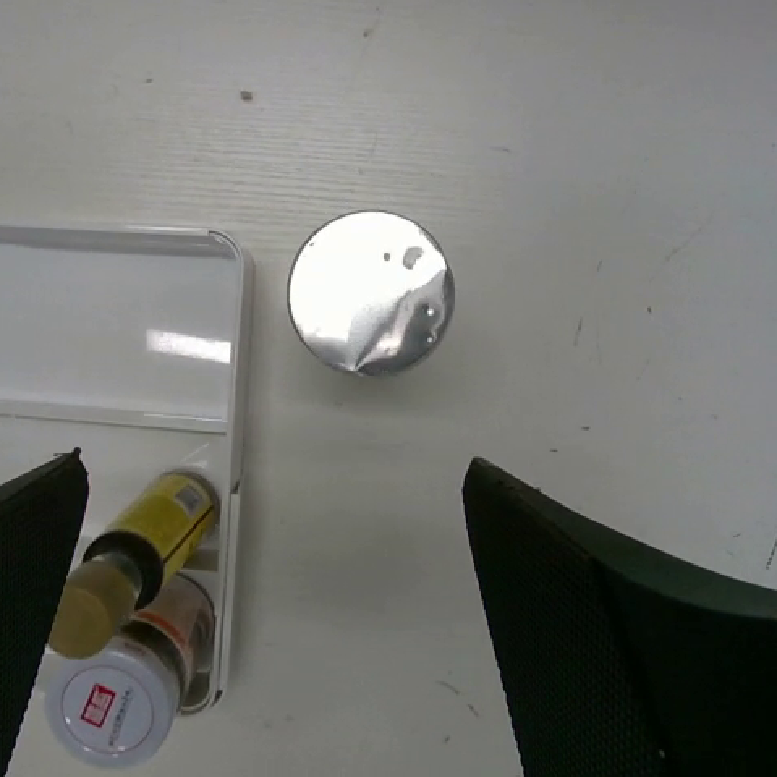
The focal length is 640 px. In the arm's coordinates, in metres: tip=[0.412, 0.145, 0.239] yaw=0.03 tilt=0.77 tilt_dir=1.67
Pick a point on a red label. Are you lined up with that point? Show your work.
Red label: at (99, 703)
Spot straight below the gripper: (317, 382)
Gap right in the image ≈ -0.094 m
Gap up in the image ≈ -0.141 m
Image right, in the arm's axes = (cos(yaw), sin(yaw)) = (cos(0.03), sin(0.03)) = (1.000, 0.030)
Image up, in the arm's axes = (-sin(yaw), cos(yaw)) = (-0.030, 1.000)
Move = gap right × image right + gap up × image up = -0.094 × (1.000, 0.030) + (-0.141) × (-0.030, 1.000) = (-0.090, -0.144) m
Goal = tip + move = (0.412, 0.145) + (-0.090, -0.144) = (0.322, 0.001) m
Distance to move = √((-0.090)² + (-0.144)²) = 0.170 m
Lined up (within 0.02 m)? 0.170 ≥ 0.02, so no
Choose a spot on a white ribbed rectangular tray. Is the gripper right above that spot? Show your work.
White ribbed rectangular tray: at (13, 347)
Spot straight below the gripper: (317, 382)
Gap right in the image ≈ -0.178 m
Gap up in the image ≈ 0.019 m
Image right, in the arm's axes = (cos(yaw), sin(yaw)) = (cos(0.03), sin(0.03)) = (1.000, 0.030)
Image up, in the arm's axes = (-sin(yaw), cos(yaw)) = (-0.030, 1.000)
Move = gap right × image right + gap up × image up = -0.178 × (1.000, 0.030) + 0.019 × (-0.030, 1.000) = (-0.179, 0.014) m
Goal = tip + move = (0.412, 0.145) + (-0.179, 0.014) = (0.233, 0.159) m
Distance to move = √((-0.179)² + 0.014²) = 0.180 m
Lined up (within 0.02 m)? 0.180 ≥ 0.02, so no
